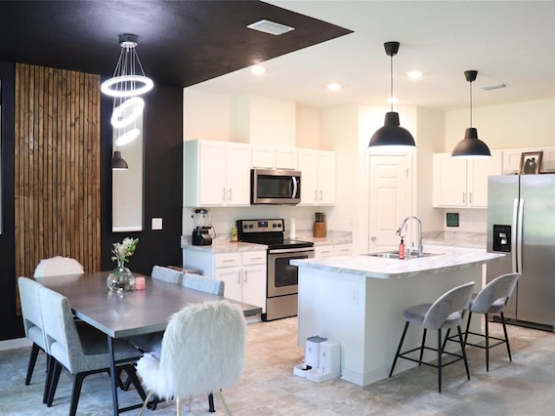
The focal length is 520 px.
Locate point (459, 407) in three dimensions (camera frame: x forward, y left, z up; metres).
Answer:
(3.43, -1.20, -1.31)

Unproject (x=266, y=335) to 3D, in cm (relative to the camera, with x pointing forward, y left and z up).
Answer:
(518, 11, -127)

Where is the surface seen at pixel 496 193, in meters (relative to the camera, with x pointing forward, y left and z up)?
(5.86, -2.46, 0.16)

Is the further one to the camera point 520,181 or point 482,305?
point 520,181

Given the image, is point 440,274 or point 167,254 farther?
point 167,254

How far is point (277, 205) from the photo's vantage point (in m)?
6.66

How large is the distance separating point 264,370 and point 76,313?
1679 mm

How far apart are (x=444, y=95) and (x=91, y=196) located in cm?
408

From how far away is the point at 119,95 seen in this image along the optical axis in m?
3.67

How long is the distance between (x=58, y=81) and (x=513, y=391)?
4.64m

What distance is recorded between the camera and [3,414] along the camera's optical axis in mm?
3215

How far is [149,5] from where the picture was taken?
3.21m

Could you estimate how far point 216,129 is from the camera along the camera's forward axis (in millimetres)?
6168

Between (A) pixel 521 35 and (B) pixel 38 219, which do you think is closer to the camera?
(A) pixel 521 35

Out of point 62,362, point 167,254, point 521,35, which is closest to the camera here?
point 62,362

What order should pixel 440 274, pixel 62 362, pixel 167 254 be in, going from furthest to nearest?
pixel 167 254 → pixel 440 274 → pixel 62 362

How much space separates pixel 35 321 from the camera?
3.40 m

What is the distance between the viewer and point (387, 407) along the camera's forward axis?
3.40m

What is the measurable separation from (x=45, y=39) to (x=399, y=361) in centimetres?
370

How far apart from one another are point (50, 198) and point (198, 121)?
1.92 meters

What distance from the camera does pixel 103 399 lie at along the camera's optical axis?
136 inches

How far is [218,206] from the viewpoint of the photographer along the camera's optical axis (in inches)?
229

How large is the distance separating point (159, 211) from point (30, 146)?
144cm
